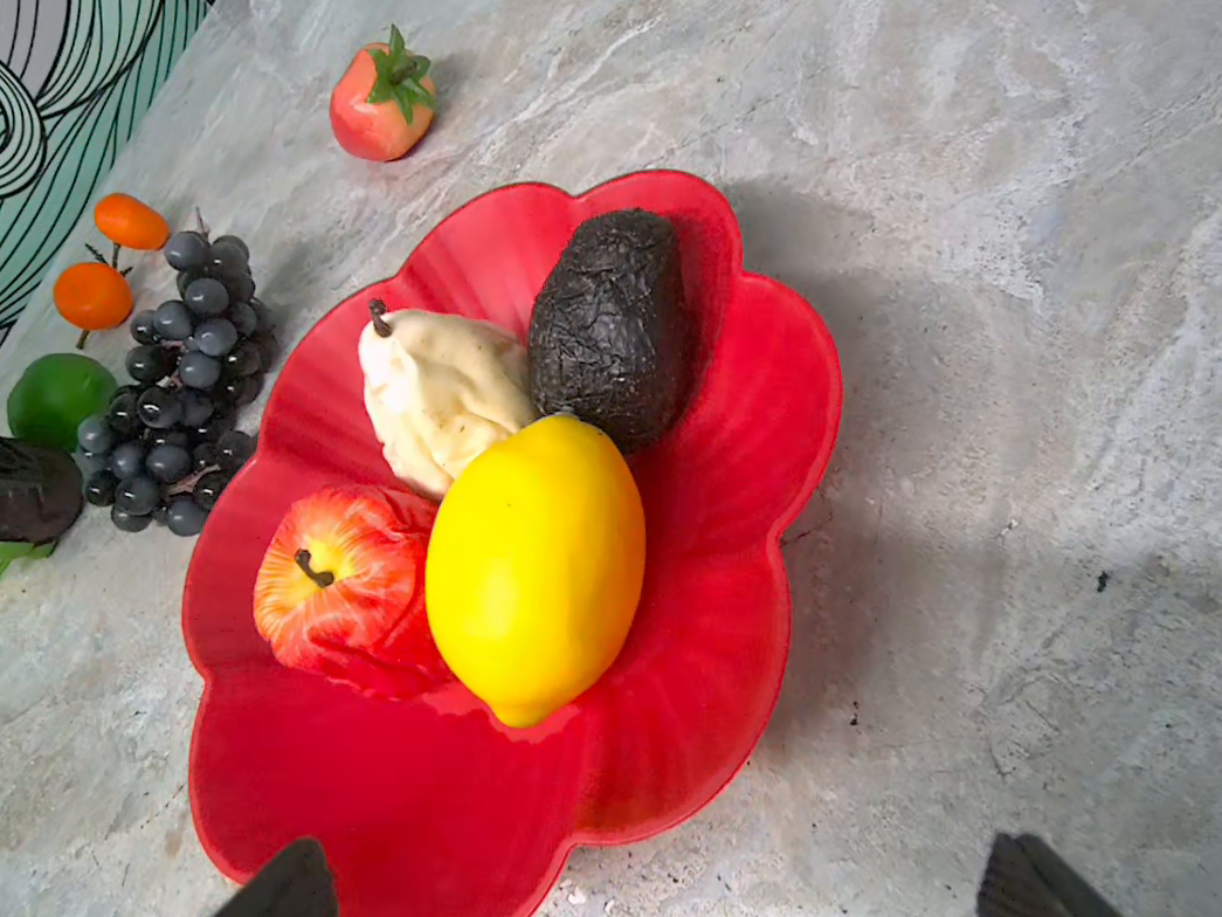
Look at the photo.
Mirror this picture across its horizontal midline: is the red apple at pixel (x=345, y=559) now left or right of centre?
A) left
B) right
A) left

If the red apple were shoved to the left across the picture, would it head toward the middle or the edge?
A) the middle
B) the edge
B) the edge

